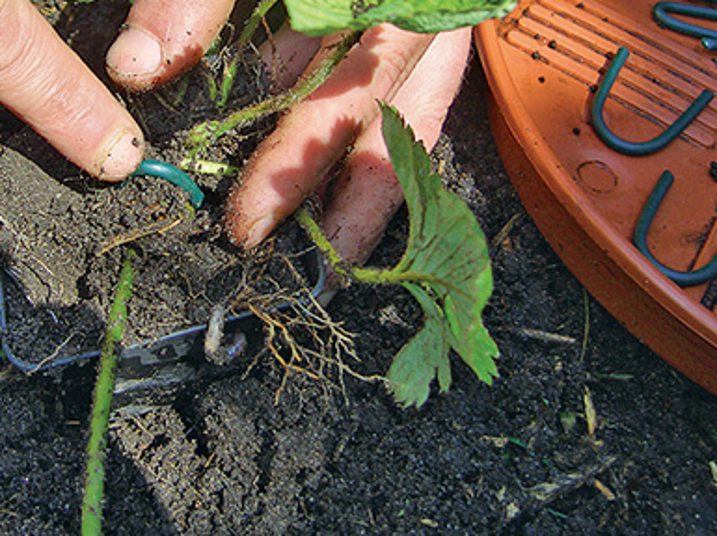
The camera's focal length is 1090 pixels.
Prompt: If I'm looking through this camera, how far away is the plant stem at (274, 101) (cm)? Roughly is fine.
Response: 27 cm

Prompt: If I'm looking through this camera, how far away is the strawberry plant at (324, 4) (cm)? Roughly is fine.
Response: 23 cm

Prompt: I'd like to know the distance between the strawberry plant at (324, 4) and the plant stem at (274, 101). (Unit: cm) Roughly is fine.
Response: 5 cm

